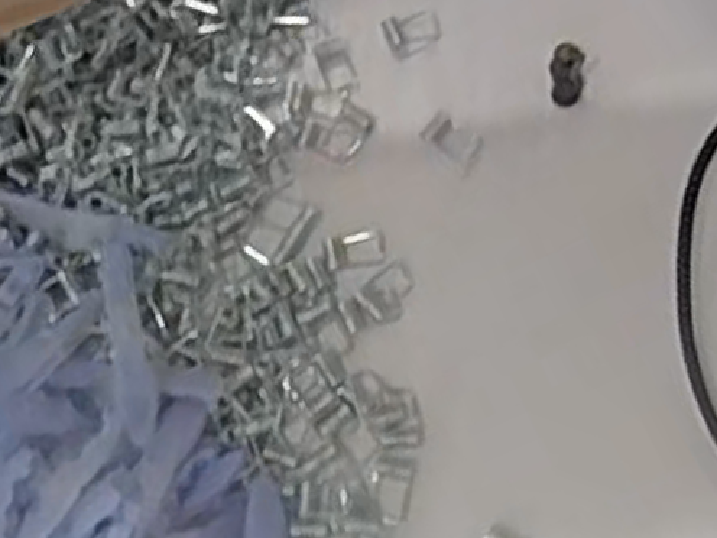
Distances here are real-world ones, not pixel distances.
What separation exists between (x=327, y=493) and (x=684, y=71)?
0.224 m

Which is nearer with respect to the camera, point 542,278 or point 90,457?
point 90,457

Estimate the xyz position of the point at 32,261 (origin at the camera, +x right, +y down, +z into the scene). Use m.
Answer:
(-0.122, -0.003, 0.430)

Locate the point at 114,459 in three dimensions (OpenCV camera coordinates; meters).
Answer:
(-0.083, 0.065, 0.393)

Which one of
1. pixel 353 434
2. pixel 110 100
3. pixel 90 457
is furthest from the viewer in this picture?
pixel 110 100

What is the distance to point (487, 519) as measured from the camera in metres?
0.412

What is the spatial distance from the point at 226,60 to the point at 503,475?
0.668 feet

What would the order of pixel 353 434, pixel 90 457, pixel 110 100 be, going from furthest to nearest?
pixel 110 100 > pixel 353 434 > pixel 90 457

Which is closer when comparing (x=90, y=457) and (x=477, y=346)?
(x=90, y=457)

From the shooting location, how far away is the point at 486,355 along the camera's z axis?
0.435m

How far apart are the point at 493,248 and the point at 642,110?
0.085m

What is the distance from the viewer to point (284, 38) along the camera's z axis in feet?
1.605

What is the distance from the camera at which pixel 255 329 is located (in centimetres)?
43.4

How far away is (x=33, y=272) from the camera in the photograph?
1.413 ft

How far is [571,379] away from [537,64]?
0.138m

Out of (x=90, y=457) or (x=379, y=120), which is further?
(x=379, y=120)

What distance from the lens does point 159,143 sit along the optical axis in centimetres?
45.6

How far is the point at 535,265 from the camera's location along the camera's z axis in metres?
0.448

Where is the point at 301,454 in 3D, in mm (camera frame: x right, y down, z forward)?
(-21, 67, 419)

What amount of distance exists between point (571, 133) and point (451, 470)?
0.147 meters

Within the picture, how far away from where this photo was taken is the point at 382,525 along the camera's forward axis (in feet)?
1.346

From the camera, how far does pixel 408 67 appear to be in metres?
0.488

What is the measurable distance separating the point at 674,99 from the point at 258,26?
17.3 centimetres
